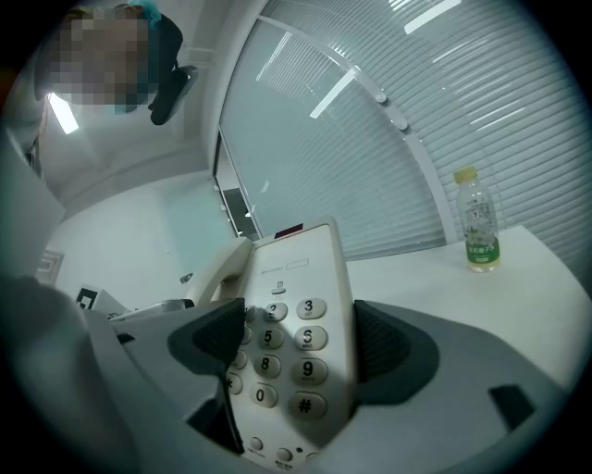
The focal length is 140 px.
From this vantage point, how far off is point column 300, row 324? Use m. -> approx. 0.078 m
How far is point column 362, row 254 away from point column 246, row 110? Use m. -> approx. 1.103 m
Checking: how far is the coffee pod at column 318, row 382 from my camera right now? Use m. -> not in the image
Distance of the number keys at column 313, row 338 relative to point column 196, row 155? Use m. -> approx. 2.805 m
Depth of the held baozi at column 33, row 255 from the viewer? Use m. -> not found
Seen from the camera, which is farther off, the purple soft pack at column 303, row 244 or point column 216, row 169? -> purple soft pack not visible
